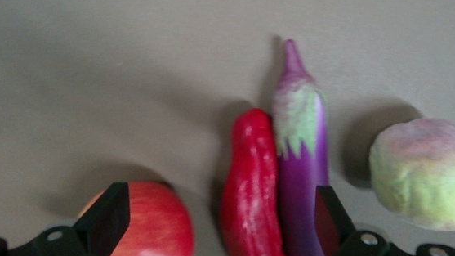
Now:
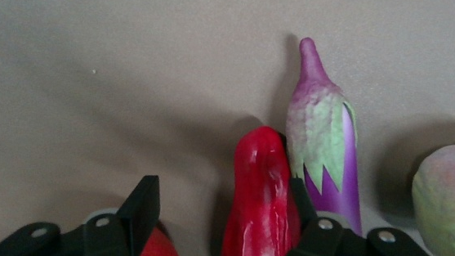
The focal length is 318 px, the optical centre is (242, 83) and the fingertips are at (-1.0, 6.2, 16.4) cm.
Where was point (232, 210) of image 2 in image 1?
[230, 173]
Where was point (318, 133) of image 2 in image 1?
[296, 113]
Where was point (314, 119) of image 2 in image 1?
[293, 102]
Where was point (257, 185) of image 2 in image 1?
[250, 153]
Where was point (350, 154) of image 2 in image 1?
[321, 129]
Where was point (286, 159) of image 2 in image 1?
[271, 133]
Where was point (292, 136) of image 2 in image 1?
[276, 116]
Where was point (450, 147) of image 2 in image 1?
[398, 125]
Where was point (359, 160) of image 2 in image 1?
[329, 134]
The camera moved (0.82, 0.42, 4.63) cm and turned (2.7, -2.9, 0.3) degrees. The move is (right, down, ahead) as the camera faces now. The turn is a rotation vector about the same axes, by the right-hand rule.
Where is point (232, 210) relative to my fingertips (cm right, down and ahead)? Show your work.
In image 1: (230, 173)
Lens distortion: small
Without the rotation = (230, 173) rotated by (-2.7, 2.9, -0.3) degrees = (247, 189)
Disparity in y = 189 − 210 = -21 px
Pixels from centre = 189 − 83 = 106 px
Depth = (focal length × move down − pixels from centre × move ahead) / disparity = (318 × 0.42 − 106 × 4.63) / (-21) = (133.56 − 490.78) / (-21) = -357.22 / (-21) = 17.0 cm
Right of the camera = (x − centre x) × depth / focal length = (232 − 242) × 17.0 / 318 = -0.5 cm
Down from the camera = (y − centre y) × depth / focal length = (210 − 83) × 17.0 / 318 = 6.8 cm
Offset = (right, down, depth) − fingertips = (-0.5, 6.8, 17.0) − (-1.0, 6.2, 16.4) = (0.5, 0.6, 0.6) cm
Is that point where the fingertips would close? maybe
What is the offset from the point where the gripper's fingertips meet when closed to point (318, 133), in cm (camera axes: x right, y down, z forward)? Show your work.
In image 1: (296, 113)
Lens distortion: small
Without the rotation = (296, 113) rotated by (-2.7, 2.9, -0.3) degrees = (313, 128)
Disparity in x = 313 − 318 = -5 px, too small to triangulate
Depth ≈ 15.5 cm
Right of the camera = (x − centre x) × depth / focal length = (318 − 242) × 15.5 / 318 = 3.7 cm
Down from the camera = (y − centre y) × depth / focal length = (133 − 83) × 15.5 / 318 = 2.4 cm
Offset = (right, down, depth) − fingertips = (3.7, 2.4, 15.5) − (-1.0, 6.2, 16.4) = (4.7, -3.8, -0.9) cm
Is that point where the fingertips would close? no
